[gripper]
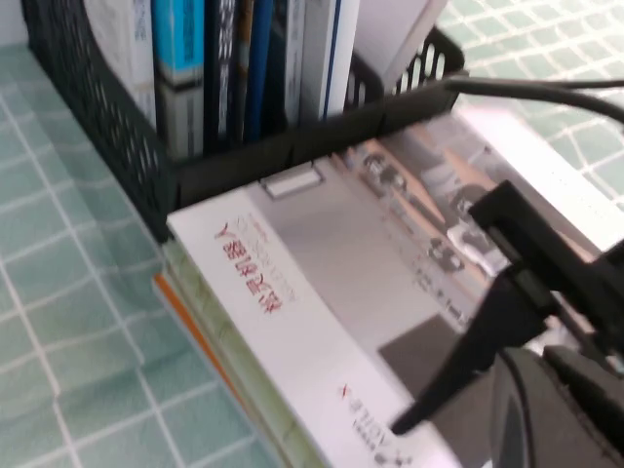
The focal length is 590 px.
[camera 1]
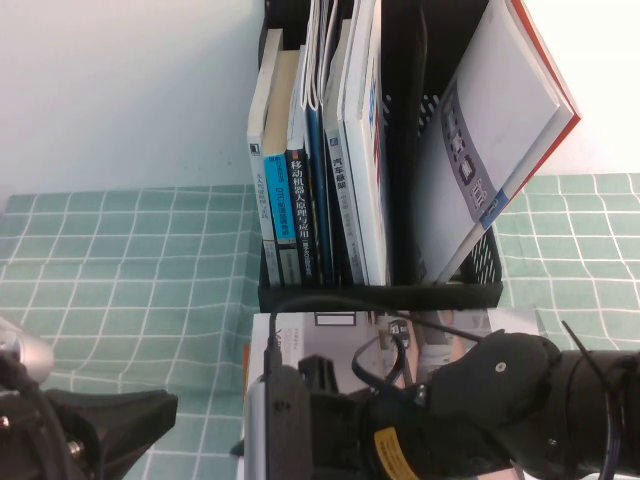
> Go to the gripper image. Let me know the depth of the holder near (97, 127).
45.3 centimeters
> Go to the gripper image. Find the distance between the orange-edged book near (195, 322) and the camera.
37.4 centimeters
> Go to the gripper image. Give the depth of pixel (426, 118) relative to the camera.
46.9 centimeters
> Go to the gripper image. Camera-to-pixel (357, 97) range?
45.0 centimeters
